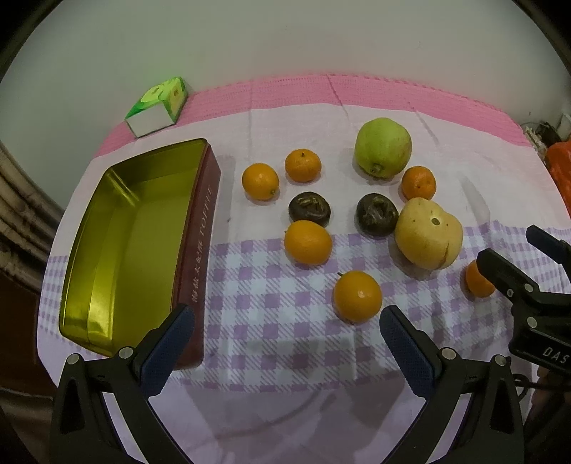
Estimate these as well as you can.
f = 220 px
How wide does the orange near 308,242 measure?
Answer:
4.0 cm.
The green tissue box near 157,110 is how far from the camera?
Answer:
29.4 cm.
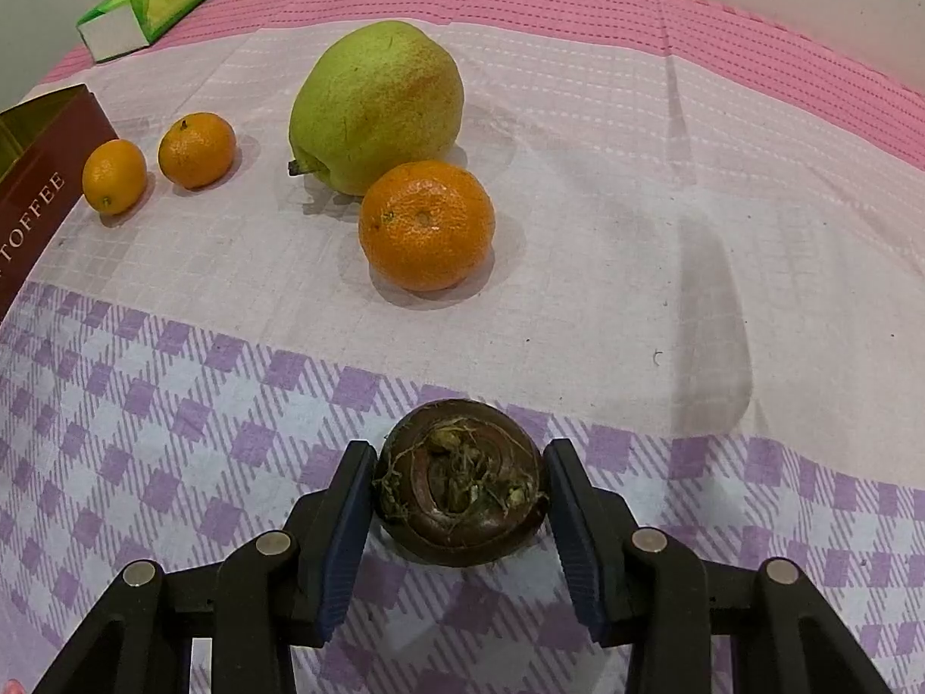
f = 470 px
How wide does the small orange near 424,218 measure?
Answer:
4.0 cm.
The small orange near 424,218 is how far from the camera?
Answer:
13.0 cm.
